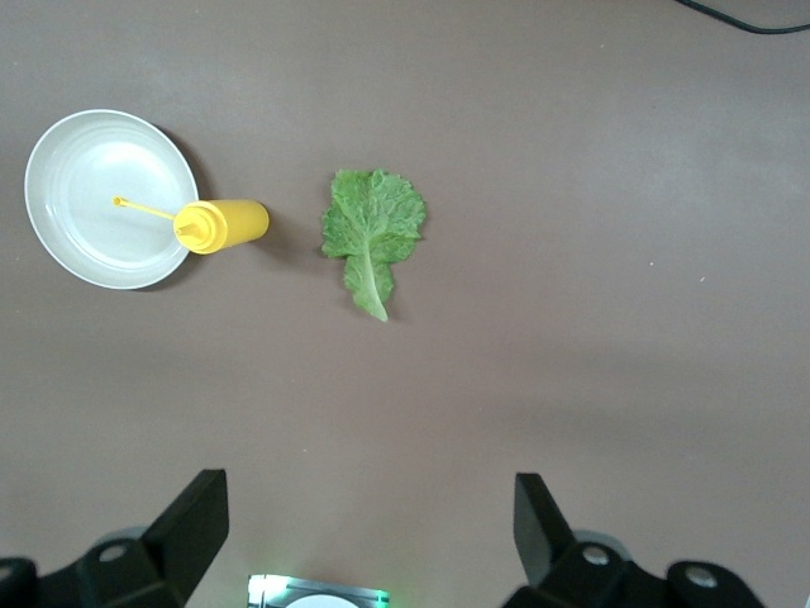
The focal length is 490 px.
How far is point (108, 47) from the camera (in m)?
0.540
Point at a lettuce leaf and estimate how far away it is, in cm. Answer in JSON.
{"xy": [375, 214], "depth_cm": 56.1}
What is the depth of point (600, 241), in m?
0.574
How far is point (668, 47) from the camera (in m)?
0.530
